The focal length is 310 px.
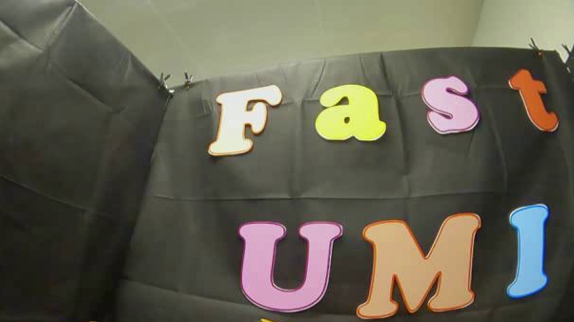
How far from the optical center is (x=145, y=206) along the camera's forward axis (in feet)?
3.36

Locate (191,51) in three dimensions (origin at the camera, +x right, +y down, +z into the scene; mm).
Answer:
(-673, -963, 2103)

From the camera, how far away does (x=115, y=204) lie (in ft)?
2.82

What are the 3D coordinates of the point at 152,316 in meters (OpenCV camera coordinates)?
(-0.408, 0.599, 0.813)

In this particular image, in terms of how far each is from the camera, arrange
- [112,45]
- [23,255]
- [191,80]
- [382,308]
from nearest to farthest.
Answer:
[23,255]
[382,308]
[112,45]
[191,80]

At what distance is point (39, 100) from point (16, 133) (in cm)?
13.1

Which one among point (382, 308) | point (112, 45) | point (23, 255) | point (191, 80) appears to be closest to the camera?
point (23, 255)

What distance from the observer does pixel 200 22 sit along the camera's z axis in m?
1.83

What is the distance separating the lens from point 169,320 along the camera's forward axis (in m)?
0.80

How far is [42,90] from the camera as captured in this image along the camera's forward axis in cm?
57.7

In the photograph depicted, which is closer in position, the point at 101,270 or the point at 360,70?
the point at 101,270

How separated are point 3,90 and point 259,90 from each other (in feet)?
2.79

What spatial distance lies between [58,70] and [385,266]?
1.09m

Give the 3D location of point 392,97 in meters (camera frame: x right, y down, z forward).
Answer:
(0.352, -0.224, 0.920)

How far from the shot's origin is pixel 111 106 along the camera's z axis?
2.853 feet

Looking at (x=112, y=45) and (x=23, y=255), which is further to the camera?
(x=112, y=45)

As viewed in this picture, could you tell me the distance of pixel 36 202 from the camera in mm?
541

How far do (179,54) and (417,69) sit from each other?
1.71 m

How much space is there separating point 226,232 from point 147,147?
50.7 centimetres

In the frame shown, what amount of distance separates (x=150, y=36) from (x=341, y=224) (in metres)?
1.91

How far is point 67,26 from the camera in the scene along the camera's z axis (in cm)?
65.5

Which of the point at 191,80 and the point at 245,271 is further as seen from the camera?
the point at 191,80

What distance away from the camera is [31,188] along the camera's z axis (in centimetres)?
53.2
